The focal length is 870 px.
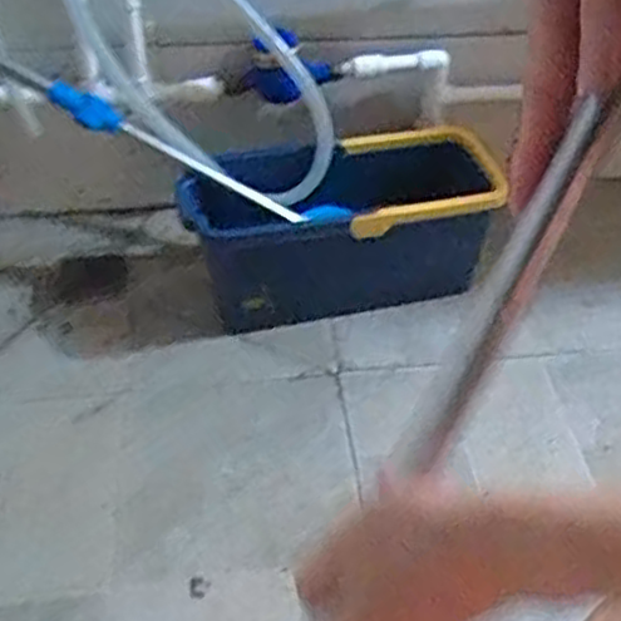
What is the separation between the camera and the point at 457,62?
134.3cm

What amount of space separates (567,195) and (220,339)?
95.8 cm

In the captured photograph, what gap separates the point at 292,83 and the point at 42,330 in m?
0.518

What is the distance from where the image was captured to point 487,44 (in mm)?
1369

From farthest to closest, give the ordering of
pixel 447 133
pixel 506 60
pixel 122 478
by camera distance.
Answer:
pixel 506 60 → pixel 447 133 → pixel 122 478

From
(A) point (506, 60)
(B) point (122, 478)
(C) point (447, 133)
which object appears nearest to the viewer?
(B) point (122, 478)

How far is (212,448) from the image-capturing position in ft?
3.704

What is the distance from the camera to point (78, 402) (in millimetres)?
1196

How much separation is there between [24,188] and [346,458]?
2.263 feet

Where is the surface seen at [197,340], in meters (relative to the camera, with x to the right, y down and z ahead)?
(-0.161, 0.043, 1.265)

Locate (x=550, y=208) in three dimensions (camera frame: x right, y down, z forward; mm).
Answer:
(94, -40, 337)

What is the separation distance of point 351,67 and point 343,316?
0.377m

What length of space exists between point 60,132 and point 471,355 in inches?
27.86

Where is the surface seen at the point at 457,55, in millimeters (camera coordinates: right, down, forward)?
(229, -396, 1339)

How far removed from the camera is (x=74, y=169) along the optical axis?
4.635 ft

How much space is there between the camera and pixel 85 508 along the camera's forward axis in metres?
1.066

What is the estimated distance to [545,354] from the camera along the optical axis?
4.071ft

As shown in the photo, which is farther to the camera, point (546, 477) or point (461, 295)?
point (461, 295)

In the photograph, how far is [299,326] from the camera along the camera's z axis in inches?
51.57

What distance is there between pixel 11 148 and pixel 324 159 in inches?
18.68

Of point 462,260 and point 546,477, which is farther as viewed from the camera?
point 462,260

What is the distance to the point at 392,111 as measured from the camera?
135.6 centimetres

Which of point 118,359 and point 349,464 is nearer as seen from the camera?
point 349,464
